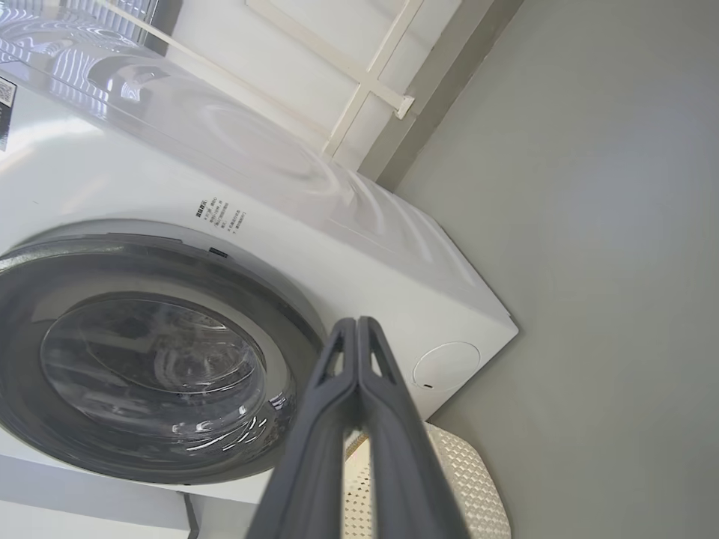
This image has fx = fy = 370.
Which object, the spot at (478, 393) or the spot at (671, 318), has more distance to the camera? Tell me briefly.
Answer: The spot at (478, 393) is the more distant one.
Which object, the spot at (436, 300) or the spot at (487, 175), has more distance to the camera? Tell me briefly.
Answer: The spot at (487, 175) is the more distant one.
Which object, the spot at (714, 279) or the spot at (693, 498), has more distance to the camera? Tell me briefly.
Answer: The spot at (714, 279) is the more distant one.
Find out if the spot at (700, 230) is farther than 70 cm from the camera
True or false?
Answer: False
